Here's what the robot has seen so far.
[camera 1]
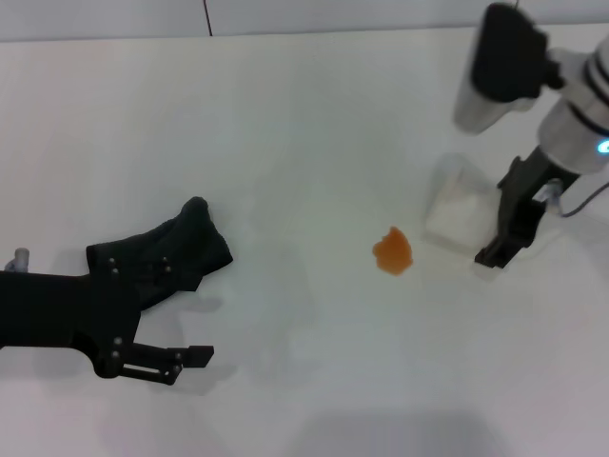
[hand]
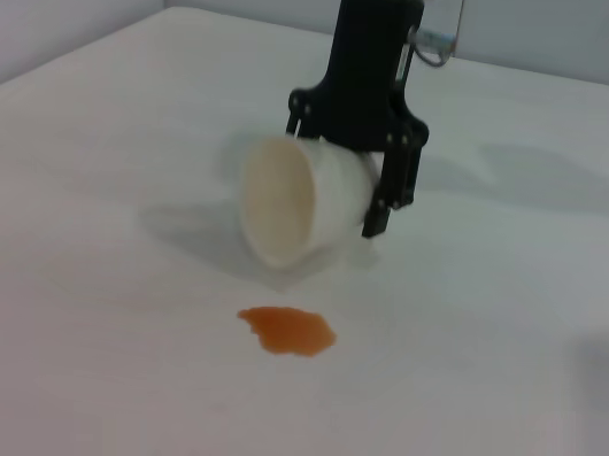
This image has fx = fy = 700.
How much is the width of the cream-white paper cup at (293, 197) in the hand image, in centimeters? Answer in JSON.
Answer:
{"value_cm": 7.9}
